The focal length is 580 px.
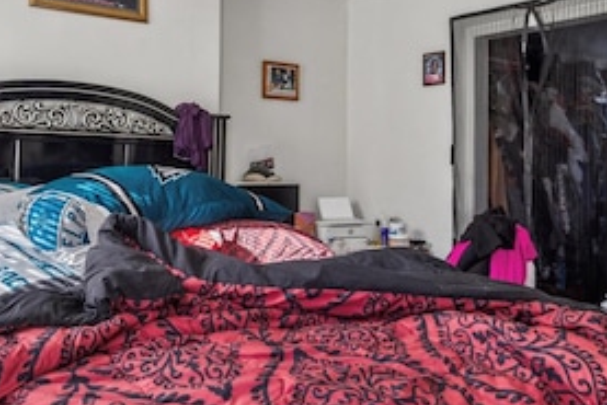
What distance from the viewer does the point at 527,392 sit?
110 centimetres

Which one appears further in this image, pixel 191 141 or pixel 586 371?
pixel 191 141

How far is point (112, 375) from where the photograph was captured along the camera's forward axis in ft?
3.62

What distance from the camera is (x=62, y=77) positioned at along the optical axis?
9.15ft

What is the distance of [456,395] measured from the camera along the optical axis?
1078mm

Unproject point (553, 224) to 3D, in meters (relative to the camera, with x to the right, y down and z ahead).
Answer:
(1.40, 0.11, 3.47)

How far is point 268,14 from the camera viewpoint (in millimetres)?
3940

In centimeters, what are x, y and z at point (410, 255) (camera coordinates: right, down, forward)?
(34, 17, 198)

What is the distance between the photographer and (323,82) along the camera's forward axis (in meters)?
4.30

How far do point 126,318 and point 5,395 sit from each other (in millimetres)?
307

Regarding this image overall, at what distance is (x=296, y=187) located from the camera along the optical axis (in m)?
3.98

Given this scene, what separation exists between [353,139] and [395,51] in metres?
0.72

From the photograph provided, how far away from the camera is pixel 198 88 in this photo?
130 inches

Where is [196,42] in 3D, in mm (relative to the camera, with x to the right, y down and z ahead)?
(-644, -945, 3277)

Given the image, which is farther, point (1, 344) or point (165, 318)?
point (165, 318)

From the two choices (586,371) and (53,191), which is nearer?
(586,371)

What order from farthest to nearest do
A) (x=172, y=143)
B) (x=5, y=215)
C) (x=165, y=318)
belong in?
1. (x=172, y=143)
2. (x=5, y=215)
3. (x=165, y=318)

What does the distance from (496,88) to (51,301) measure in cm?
314

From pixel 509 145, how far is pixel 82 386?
10.4ft

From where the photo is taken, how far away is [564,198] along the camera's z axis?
11.2 feet

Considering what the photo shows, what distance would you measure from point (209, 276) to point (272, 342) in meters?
0.26

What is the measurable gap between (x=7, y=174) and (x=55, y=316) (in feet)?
5.28

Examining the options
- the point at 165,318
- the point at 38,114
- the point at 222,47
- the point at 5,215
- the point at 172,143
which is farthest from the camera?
the point at 222,47
